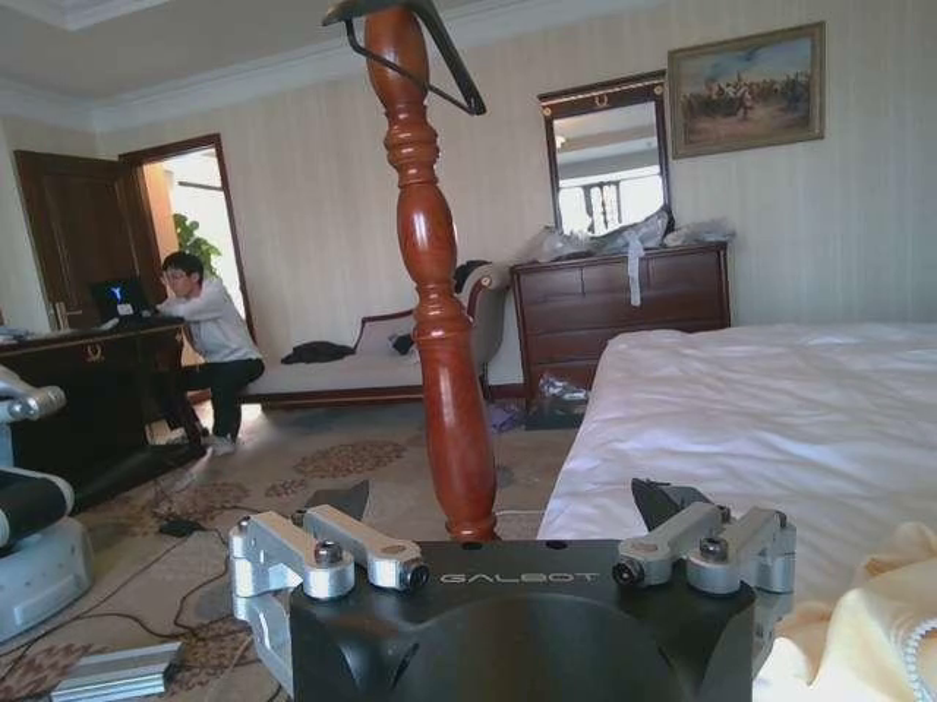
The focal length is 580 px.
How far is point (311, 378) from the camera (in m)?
3.56
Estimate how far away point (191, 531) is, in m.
2.30
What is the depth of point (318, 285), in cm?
426.6
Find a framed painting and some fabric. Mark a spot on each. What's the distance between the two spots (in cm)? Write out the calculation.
Framed painting: at (750, 91), depth ≈ 329.6 cm
Fabric: at (220, 335), depth ≈ 348.3 cm
Difference in the image plane ≈ 342.7 cm
Depth difference = 348.3 - 329.6 = 18.7 cm
Total distance = sqrt(difference in the image plane^2 + depth difference^2) = sqrt(342.7^2 + 18.7^2) = 343.2 cm
